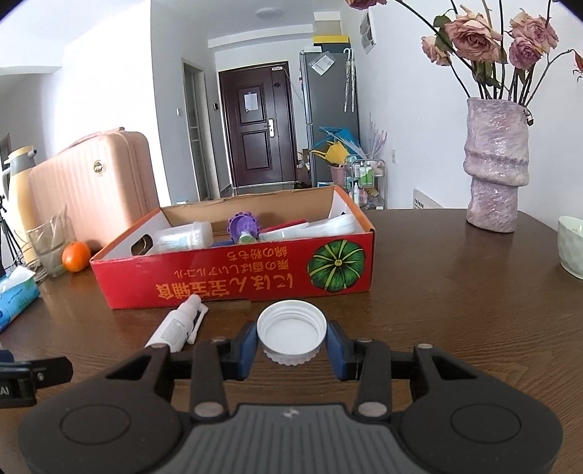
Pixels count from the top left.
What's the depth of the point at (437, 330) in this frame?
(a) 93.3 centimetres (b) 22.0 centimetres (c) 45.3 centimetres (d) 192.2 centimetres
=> b
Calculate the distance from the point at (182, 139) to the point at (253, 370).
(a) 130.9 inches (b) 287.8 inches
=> a
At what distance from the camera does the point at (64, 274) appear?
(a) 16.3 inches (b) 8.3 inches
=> a
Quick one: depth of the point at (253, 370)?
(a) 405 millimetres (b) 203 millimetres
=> b
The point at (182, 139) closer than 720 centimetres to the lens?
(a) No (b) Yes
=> b
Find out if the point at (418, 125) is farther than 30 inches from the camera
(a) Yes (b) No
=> a
